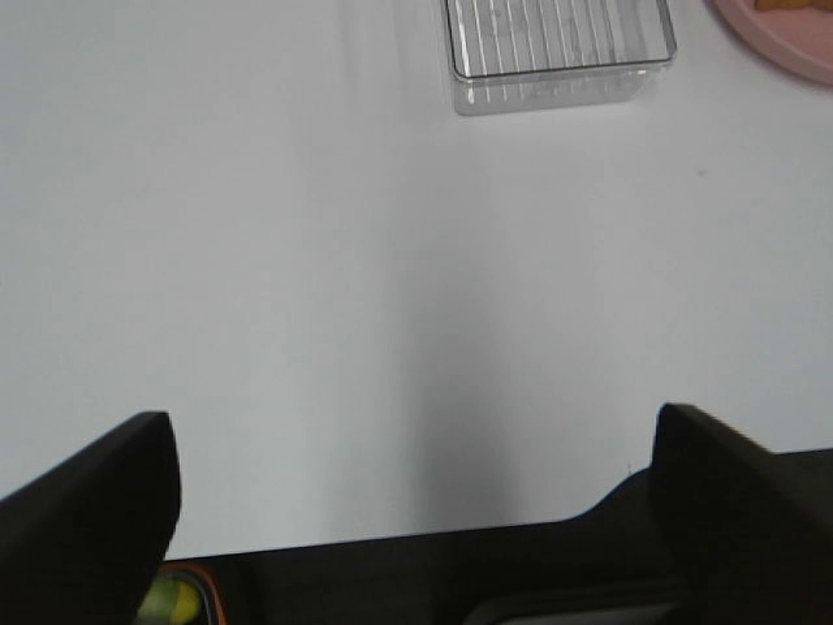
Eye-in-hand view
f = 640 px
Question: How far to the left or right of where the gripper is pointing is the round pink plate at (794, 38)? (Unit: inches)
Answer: 10.2 in to the right.

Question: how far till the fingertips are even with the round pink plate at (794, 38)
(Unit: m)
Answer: 0.355 m ahead.

